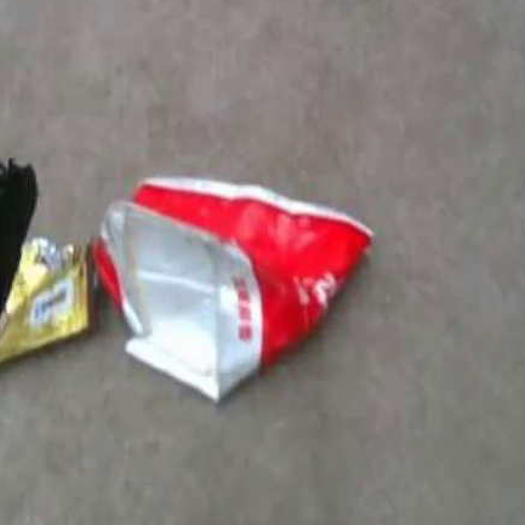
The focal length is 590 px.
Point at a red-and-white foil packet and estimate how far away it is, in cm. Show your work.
Location: (224, 273)
Edges: (106, 215), (315, 326)
Span in the image = √((315 − 106)² + (326 − 215)²) = 237 px
Actual span ≈ 12.3 cm
Depth = focal length × actual span ÷ span in the image = 590 × 12.3 ÷ 237 = 30.6 cm
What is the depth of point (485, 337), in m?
0.304
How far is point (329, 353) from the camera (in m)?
0.324
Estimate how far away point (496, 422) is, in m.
0.282
